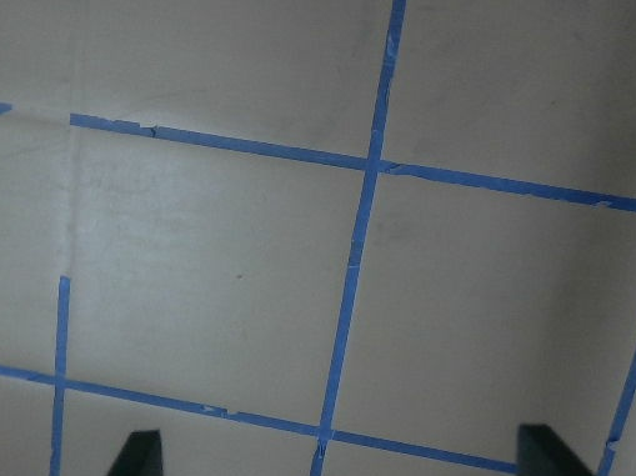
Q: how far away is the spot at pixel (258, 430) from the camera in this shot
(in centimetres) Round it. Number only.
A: 52
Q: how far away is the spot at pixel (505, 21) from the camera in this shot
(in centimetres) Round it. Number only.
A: 43
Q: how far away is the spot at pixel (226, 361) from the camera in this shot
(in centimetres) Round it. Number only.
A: 51
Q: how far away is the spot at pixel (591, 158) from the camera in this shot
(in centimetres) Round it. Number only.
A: 45
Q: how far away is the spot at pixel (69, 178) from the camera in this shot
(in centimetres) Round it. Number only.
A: 48
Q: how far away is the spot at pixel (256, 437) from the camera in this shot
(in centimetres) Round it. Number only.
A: 53
